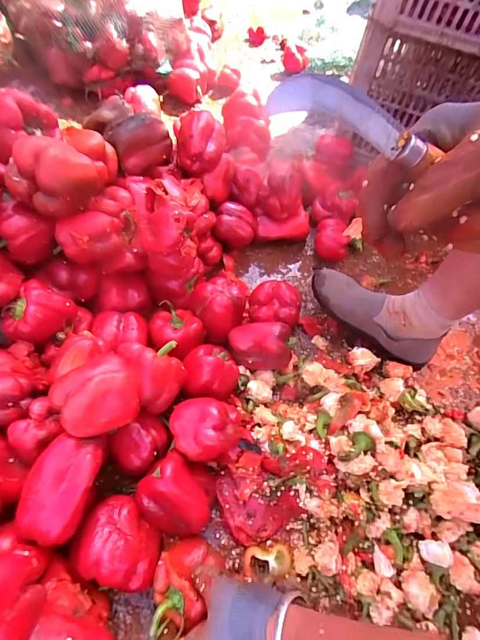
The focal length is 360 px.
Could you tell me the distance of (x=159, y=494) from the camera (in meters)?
0.430

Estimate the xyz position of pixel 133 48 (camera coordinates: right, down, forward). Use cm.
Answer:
(-26.6, -67.7, 89.8)

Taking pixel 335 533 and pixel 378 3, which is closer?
pixel 335 533

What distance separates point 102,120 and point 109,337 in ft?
1.234

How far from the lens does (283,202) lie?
0.687 meters

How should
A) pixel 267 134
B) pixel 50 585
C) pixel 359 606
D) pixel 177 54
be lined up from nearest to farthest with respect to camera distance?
1. pixel 50 585
2. pixel 359 606
3. pixel 267 134
4. pixel 177 54

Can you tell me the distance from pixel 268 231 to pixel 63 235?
368 mm

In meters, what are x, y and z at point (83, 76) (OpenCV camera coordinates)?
(-0.410, -0.637, 0.939)

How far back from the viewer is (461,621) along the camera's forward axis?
1.483ft

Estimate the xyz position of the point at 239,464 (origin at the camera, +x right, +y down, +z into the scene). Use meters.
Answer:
(0.000, 0.203, 0.504)

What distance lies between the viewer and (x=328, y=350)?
2.099ft

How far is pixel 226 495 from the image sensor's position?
0.499 meters

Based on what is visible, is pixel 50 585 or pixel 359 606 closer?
pixel 50 585

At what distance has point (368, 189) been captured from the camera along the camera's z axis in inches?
9.38

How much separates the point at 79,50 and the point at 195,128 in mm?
547

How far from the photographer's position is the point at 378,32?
671 mm

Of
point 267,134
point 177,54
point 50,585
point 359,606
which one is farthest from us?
point 177,54

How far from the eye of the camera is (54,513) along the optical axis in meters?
0.366

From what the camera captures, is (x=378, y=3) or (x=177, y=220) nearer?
(x=177, y=220)

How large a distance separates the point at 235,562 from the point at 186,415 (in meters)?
0.200

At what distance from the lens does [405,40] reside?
655 mm

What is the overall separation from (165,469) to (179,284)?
0.297 m

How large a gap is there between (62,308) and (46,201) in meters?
0.140
